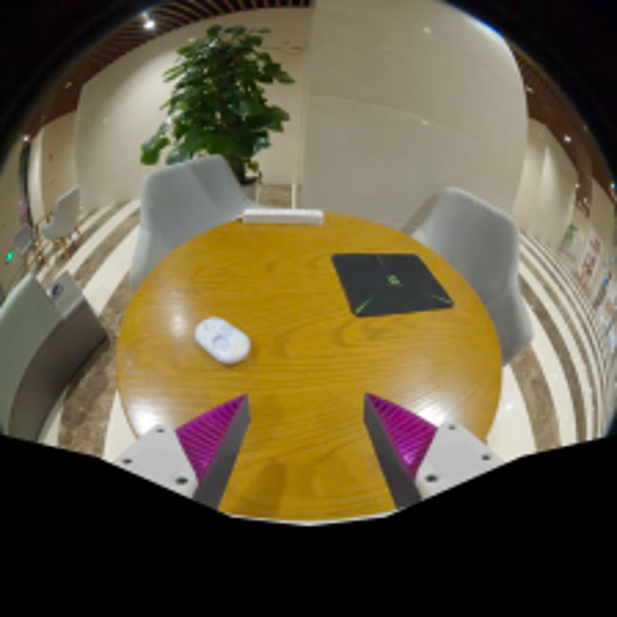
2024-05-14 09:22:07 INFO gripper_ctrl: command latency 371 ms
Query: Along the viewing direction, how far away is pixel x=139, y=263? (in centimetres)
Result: Around 73.3 cm
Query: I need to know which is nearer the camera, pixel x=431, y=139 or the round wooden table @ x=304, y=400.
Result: The round wooden table @ x=304, y=400
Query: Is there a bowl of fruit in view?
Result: No, there is no bowl of fruit in view.
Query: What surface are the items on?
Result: They are on a round wooden table.
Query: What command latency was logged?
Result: 371 ms
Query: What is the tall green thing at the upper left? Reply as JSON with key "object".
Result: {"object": "leafy plant"}
